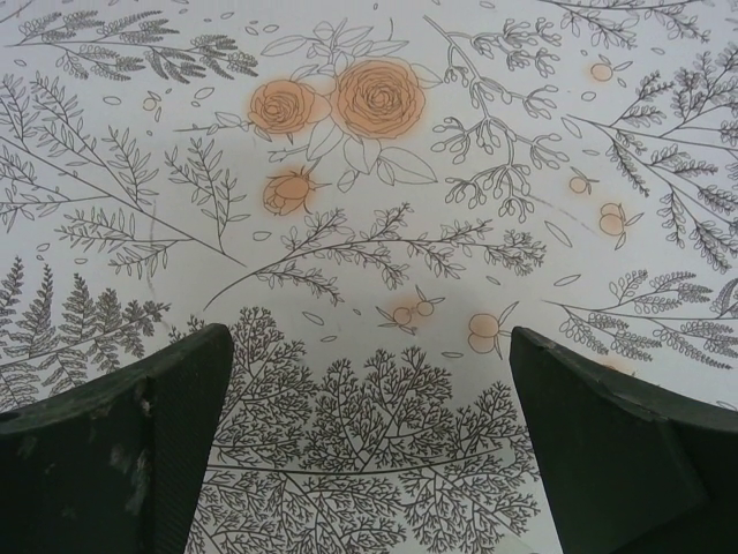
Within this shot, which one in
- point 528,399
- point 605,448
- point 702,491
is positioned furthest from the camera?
point 528,399

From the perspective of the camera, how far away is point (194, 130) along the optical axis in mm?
190

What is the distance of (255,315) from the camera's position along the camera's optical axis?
17.1 centimetres

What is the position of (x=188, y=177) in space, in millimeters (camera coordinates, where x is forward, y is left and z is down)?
(185, 72, -41)

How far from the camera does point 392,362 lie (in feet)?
0.545

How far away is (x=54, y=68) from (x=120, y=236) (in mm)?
88

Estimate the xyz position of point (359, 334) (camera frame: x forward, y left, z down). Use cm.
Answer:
(16.9, 0.2, 2.1)

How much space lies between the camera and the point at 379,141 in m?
0.187

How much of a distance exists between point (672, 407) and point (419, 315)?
0.325 ft

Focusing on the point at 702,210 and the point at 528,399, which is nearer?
the point at 528,399

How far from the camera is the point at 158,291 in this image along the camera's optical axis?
6.85 inches

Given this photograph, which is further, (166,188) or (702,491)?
(166,188)

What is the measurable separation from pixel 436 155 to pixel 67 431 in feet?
0.519

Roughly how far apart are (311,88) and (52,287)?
13.3 cm

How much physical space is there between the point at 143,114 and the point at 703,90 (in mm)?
240

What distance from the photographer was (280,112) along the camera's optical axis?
19.1cm

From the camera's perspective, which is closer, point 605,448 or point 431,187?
point 605,448

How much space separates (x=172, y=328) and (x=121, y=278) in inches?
1.16

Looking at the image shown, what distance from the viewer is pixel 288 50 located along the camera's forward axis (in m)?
0.199

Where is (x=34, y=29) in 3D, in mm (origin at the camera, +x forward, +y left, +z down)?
(204, 150, -113)

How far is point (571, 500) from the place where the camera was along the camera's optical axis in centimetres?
10.4

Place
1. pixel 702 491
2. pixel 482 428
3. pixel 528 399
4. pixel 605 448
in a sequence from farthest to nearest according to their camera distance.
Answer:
1. pixel 482 428
2. pixel 528 399
3. pixel 605 448
4. pixel 702 491

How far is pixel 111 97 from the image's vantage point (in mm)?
195
